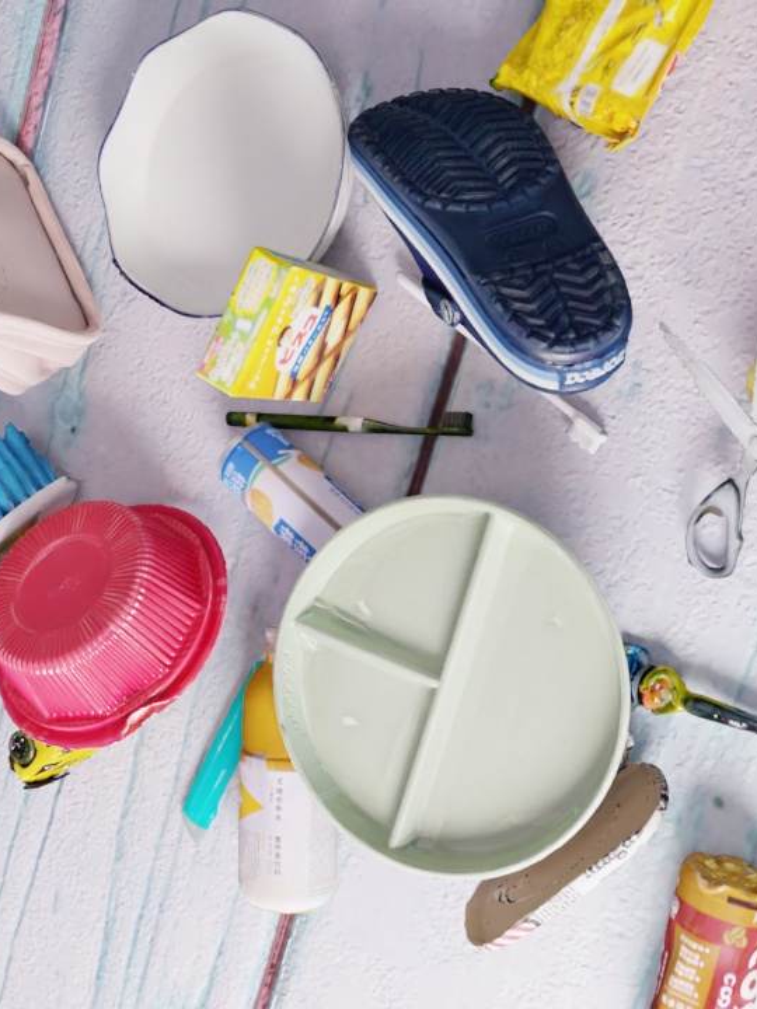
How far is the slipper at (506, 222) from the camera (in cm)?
78.4
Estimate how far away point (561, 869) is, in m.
0.744
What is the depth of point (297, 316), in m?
0.802
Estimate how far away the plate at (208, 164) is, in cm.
88.9
